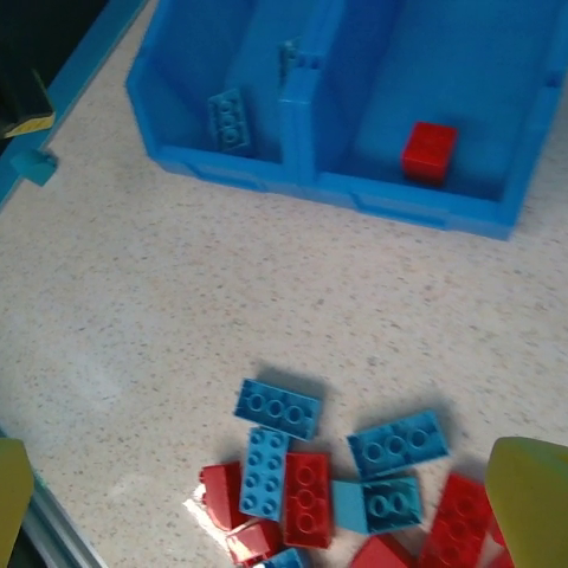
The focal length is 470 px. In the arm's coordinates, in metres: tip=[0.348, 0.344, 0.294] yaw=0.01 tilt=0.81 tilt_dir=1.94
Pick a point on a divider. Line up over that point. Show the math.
Divider: pixel (302, 89)
Where the gripper would land: (384, 434)
Error right in the picture: about -0.026 m
Error up in the picture: about 0.223 m
Picture right, in the arm's axes = (cos(yaw), sin(yaw)) = (cos(0.01), sin(0.01)) = (1.000, 0.010)
Picture up, in the arm's axes = (-sin(yaw), cos(yaw)) = (-0.010, 1.000)
Move = error right * picture right + error up * picture up = -0.026 * (1.000, 0.010) + 0.223 * (-0.010, 1.000) = (-0.028, 0.223) m
New position = tip + move = (0.348, 0.344) + (-0.028, 0.223) = (0.320, 0.567) m
Distance to move = sqrt((-0.028)^2 + 0.223^2) = 0.225 m
Lined up before the move (within 0.02 m)? 0.225 >= 0.02, so no
